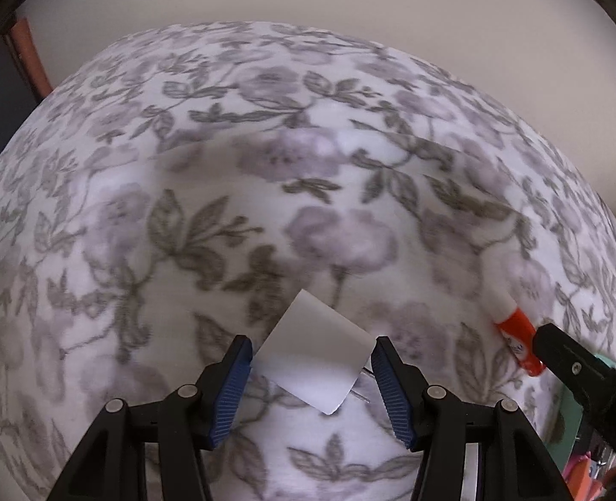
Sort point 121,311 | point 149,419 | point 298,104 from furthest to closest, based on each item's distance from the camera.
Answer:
1. point 298,104
2. point 121,311
3. point 149,419

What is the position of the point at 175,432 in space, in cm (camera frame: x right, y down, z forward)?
(-3.5, 4.6, 4.9)

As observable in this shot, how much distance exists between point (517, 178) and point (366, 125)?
0.16m

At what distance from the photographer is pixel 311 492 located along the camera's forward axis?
0.10 metres

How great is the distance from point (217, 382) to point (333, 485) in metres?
0.10

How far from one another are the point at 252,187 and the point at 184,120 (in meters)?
0.10

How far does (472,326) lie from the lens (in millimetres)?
137

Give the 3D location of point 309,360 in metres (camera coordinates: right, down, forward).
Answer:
(0.001, 0.044, 0.099)

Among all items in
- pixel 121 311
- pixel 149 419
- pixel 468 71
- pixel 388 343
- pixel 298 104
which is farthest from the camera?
pixel 468 71

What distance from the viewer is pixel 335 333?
105 millimetres

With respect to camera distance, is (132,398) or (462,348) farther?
(462,348)

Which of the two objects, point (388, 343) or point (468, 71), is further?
point (468, 71)

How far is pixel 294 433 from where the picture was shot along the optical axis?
0.11 meters

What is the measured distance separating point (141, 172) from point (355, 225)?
0.16 m

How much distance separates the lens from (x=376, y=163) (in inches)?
6.89

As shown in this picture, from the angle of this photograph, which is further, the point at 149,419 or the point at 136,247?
the point at 136,247

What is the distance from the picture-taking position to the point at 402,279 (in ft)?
0.48

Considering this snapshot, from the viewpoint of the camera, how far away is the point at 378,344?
0.10m

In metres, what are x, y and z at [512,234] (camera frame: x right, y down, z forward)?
(0.165, -0.016, 0.165)

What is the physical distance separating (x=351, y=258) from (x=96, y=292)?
16.5 cm

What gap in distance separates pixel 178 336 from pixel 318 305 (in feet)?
0.26

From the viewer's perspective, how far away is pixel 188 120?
18.9 cm

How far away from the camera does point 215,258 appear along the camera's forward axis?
0.14m
